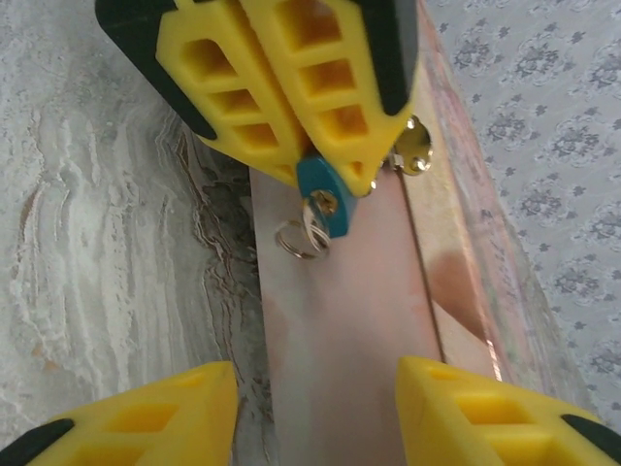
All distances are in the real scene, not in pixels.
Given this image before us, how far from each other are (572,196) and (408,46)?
0.530 metres

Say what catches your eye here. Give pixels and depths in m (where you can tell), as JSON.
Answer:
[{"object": "small key ring", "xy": [299, 238]}, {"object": "padlock", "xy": [323, 186], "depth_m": 0.100}]

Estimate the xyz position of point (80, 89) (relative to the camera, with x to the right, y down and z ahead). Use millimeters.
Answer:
(-115, -71, 186)

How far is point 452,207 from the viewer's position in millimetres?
118

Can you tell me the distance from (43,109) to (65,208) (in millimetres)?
49

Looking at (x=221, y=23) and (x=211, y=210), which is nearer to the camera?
(x=221, y=23)

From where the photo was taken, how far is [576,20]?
0.452 meters

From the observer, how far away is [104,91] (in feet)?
0.635

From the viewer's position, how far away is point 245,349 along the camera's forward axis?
198 millimetres

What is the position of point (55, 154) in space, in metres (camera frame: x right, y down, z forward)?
(-0.115, -0.035, 0.169)

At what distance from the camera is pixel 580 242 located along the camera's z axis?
49.5cm

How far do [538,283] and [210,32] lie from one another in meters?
0.548

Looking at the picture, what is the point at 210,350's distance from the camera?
186 mm

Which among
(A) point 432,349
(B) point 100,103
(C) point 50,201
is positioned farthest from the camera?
(B) point 100,103

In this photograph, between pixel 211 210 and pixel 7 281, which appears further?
pixel 211 210

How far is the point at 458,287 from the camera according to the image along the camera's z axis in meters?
0.112

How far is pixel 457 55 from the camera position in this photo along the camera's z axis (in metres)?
0.547

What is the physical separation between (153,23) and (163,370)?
0.480 ft
